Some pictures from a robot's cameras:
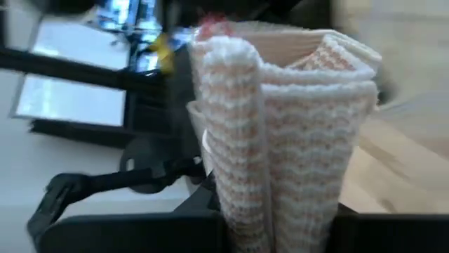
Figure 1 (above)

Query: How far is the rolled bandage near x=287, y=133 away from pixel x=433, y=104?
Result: Just about 29 cm.
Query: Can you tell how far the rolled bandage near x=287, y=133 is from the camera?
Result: I'd estimate 6 cm.
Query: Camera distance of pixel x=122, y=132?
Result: 241 cm from the camera.
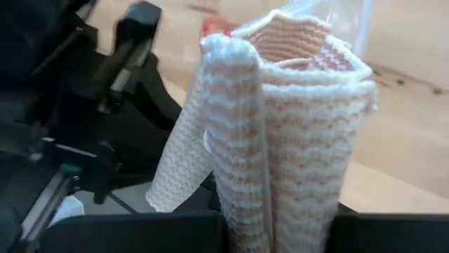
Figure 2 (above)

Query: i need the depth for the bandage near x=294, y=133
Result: I'd say 6 cm.
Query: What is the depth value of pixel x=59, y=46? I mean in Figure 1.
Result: About 241 cm.
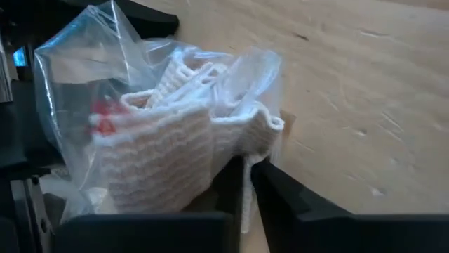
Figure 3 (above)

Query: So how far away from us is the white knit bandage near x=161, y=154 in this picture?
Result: About 8 cm.
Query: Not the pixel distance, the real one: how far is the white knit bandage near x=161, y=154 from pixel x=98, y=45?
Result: Straight line: 6 cm.
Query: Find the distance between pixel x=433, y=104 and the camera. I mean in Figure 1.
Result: That's 25 cm.
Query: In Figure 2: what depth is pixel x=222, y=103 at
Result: The camera is 5 cm from pixel x=222, y=103.
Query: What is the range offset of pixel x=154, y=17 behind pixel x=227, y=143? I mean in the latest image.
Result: 3 cm behind.
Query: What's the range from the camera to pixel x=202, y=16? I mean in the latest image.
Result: Its depth is about 11 cm.
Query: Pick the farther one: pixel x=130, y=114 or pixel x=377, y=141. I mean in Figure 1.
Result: Pixel x=130, y=114, it's more distant.
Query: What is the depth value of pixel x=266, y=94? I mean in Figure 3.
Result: 9 cm from the camera.
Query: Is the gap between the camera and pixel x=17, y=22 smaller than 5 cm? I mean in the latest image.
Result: No.
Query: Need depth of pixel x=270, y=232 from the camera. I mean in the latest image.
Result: Depth: 9 cm.
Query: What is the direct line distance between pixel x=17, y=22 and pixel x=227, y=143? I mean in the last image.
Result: roughly 12 cm
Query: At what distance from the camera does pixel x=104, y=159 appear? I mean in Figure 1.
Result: Roughly 261 cm from the viewpoint.
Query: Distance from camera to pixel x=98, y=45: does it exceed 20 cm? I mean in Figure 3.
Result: No.
